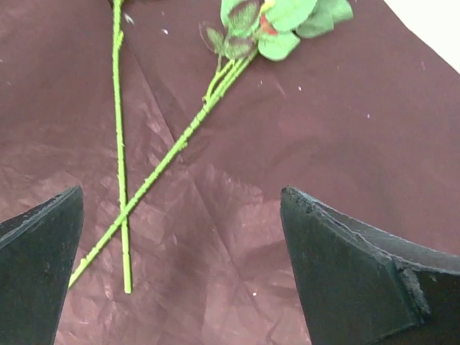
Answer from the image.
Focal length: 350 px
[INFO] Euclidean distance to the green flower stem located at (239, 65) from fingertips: 0.192 m
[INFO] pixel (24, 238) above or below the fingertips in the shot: below
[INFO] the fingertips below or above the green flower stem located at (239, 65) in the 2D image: below
